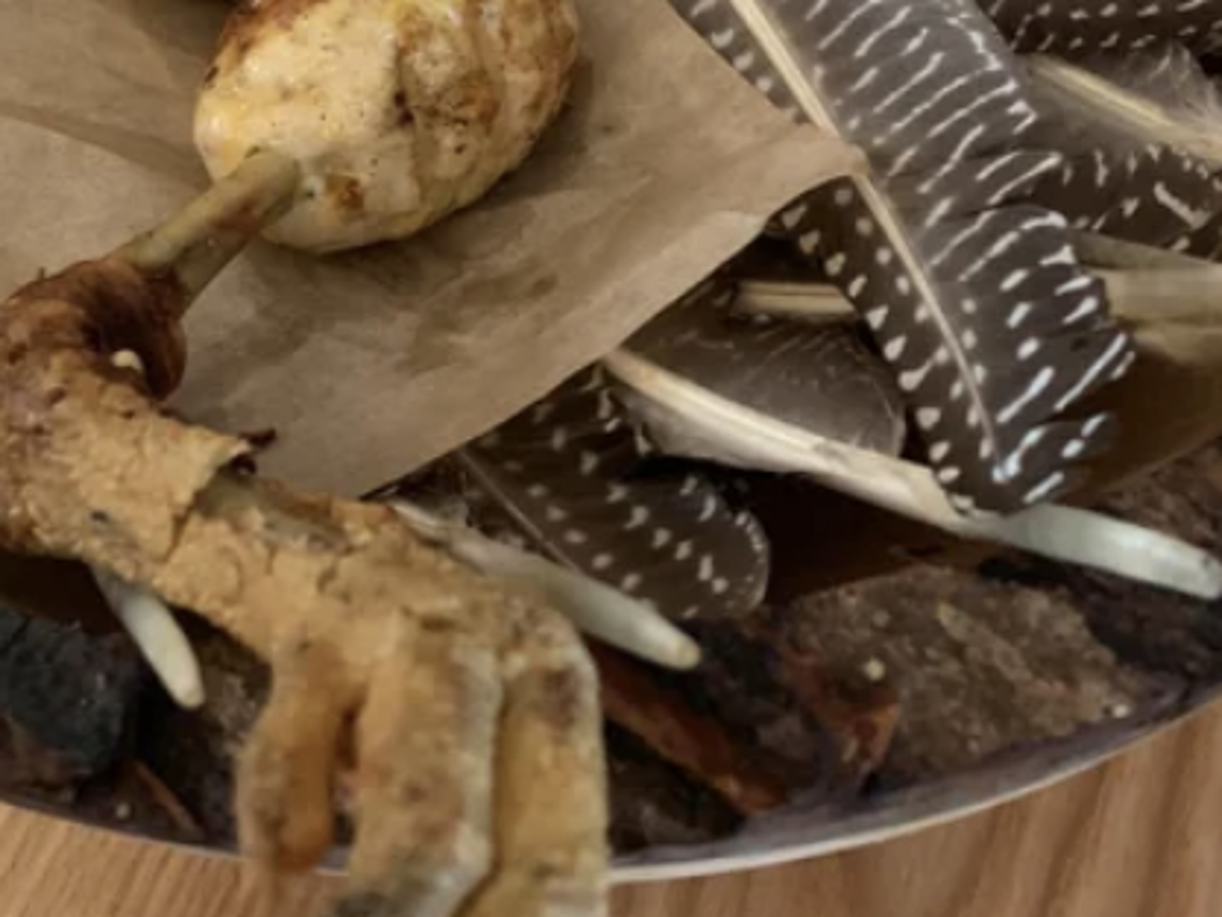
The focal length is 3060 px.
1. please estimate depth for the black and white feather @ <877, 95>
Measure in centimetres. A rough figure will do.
46
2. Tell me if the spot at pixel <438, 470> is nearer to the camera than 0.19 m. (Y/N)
N
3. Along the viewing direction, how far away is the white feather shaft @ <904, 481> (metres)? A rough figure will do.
0.40
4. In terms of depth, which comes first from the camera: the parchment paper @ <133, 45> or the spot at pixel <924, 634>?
spot at pixel <924, 634>
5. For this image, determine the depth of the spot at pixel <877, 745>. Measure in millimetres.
370
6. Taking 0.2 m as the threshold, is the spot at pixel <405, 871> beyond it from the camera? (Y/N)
Y
